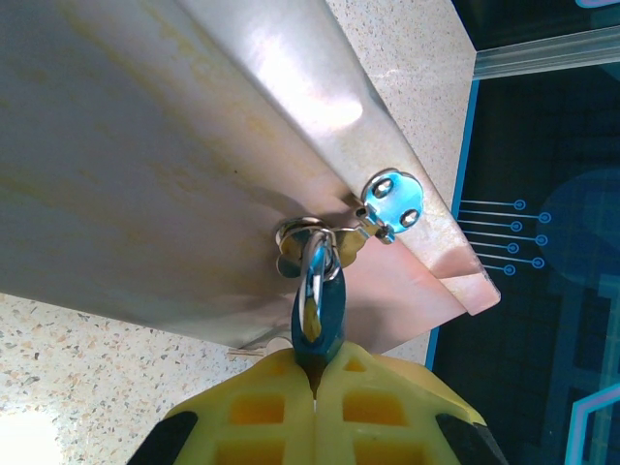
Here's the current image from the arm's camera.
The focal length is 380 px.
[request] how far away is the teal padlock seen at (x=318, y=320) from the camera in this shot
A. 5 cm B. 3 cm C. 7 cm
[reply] C
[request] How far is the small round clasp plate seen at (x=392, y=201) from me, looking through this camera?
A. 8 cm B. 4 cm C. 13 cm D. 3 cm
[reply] A
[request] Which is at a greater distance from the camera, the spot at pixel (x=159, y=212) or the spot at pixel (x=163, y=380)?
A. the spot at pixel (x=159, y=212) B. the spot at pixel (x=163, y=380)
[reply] B
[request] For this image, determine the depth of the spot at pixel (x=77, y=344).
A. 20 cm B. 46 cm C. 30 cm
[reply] A
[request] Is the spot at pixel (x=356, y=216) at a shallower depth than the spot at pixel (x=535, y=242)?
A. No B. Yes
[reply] B
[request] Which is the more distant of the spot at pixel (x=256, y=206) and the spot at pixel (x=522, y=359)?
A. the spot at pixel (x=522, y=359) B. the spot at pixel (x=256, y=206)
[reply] A
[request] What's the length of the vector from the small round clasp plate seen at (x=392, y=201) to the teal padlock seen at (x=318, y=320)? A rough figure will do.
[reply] 3 cm.
